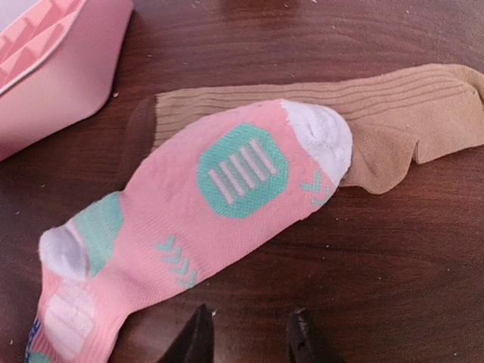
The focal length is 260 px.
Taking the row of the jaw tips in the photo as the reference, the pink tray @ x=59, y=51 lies above it.
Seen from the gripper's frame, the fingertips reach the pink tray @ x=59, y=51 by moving 13.8 centimeters to the left, 11.8 centimeters up and 9.9 centimeters forward.
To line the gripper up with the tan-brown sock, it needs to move 12.4 centimeters to the right.
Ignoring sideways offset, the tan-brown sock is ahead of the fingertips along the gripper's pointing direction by 9.5 centimeters.
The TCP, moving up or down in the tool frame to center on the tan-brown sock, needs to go 7.0 centimeters up.
